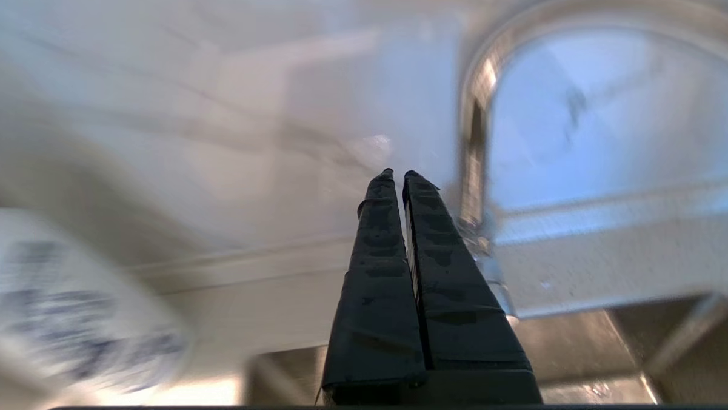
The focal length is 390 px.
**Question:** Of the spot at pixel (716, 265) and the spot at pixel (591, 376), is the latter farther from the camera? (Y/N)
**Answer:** Y

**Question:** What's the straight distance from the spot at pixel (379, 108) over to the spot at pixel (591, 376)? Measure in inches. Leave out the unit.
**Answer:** 18.6

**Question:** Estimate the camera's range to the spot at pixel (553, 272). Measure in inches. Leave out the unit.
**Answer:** 16.4

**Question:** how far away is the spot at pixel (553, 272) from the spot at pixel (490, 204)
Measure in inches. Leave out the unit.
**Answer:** 4.0

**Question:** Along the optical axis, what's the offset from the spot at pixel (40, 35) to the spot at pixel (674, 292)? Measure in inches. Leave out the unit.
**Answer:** 4.8

